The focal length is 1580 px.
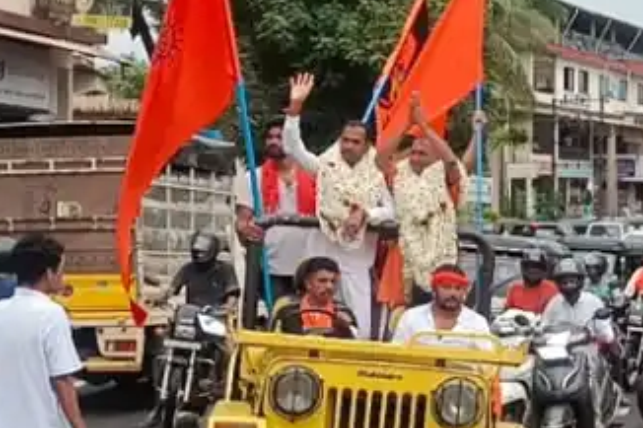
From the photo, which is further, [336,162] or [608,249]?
[608,249]

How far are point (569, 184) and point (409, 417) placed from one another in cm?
6346

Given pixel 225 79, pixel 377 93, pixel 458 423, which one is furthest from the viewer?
pixel 377 93

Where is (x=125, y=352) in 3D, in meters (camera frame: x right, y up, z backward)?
(-1.75, -1.23, -14.19)

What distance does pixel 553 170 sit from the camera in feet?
213

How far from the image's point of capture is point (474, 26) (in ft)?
35.7

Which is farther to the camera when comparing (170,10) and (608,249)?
(608,249)

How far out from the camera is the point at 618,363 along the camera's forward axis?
1505 cm

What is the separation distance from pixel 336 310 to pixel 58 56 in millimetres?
15903

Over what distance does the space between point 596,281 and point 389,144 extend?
9.75 m

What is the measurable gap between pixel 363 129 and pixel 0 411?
277 centimetres

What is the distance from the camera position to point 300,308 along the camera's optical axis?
25.5 ft

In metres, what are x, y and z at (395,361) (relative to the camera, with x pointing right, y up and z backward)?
(0.32, -0.65, -6.88)

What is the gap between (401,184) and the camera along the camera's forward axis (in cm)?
874

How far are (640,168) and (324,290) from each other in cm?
7204

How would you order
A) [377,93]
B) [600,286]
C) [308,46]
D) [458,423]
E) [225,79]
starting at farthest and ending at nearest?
[308,46]
[600,286]
[377,93]
[225,79]
[458,423]

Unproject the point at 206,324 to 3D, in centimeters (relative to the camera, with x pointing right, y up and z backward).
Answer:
(-93, -90, -1287)

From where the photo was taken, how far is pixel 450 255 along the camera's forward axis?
8.70 meters

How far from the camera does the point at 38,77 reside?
2263 cm

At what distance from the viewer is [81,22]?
22.1 metres

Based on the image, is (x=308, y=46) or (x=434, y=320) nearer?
(x=434, y=320)

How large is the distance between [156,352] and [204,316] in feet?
5.02

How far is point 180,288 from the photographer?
13749 mm
